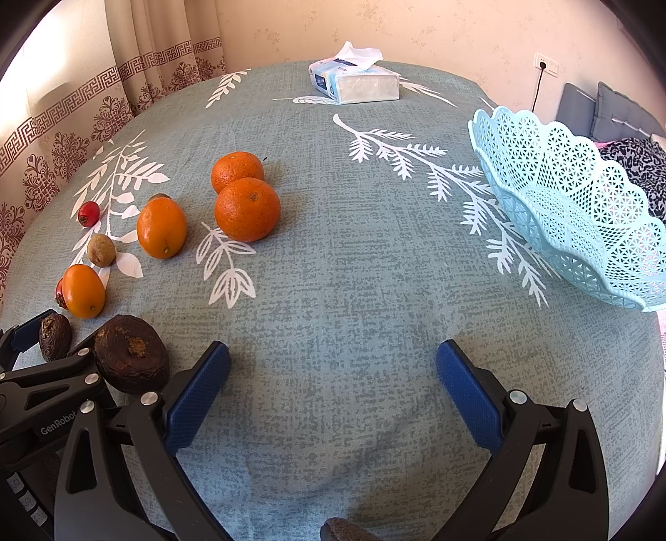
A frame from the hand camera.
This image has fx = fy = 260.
(1) is point x=418, y=139 further away than 50 cm from cam
Solution: No.
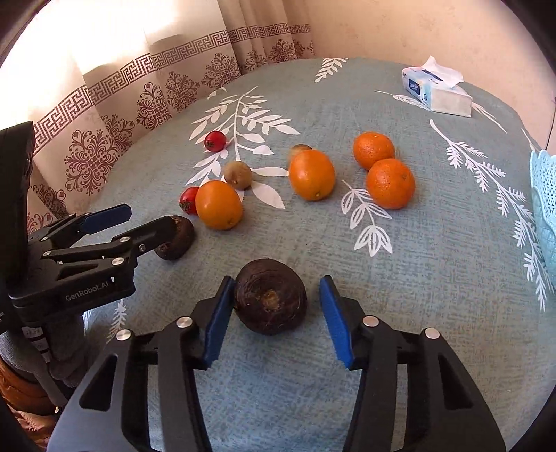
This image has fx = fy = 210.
(2) is point x=299, y=126 further away than 20 cm from cam
Solution: Yes.
